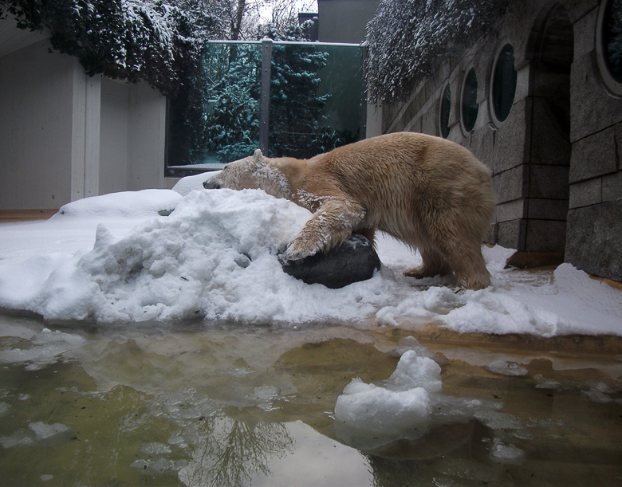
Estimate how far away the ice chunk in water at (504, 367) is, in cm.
196.0
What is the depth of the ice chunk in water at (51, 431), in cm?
127.4
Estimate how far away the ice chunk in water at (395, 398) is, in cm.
140.3
